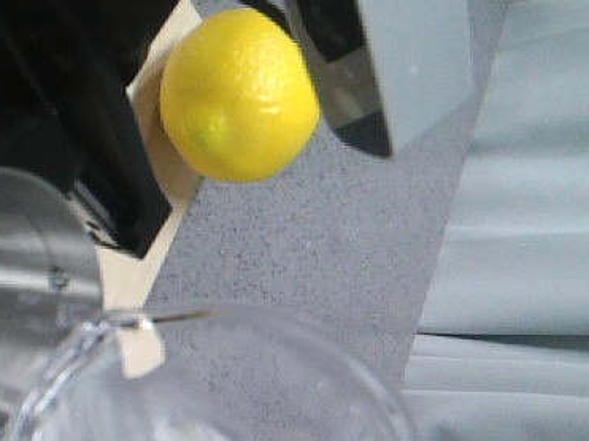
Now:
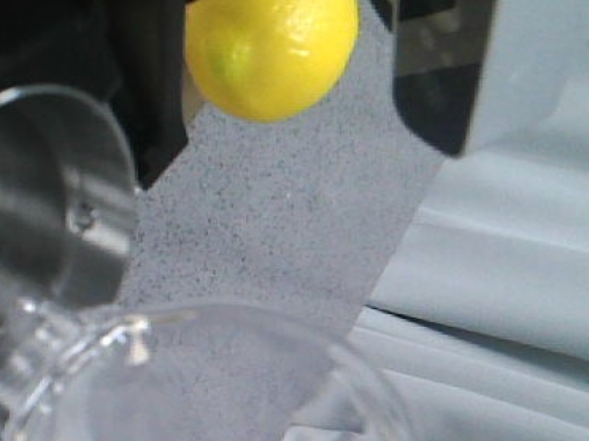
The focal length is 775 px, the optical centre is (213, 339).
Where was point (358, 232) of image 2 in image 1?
[389, 264]
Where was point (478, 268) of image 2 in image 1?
[520, 272]
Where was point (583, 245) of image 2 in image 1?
out of view
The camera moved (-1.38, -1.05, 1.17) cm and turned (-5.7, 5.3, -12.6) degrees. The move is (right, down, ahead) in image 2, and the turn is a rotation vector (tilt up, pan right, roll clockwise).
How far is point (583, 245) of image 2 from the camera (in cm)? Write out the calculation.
Same point in image 1: out of view, so can't triangulate
Depth by eye ≈ 62.0 cm
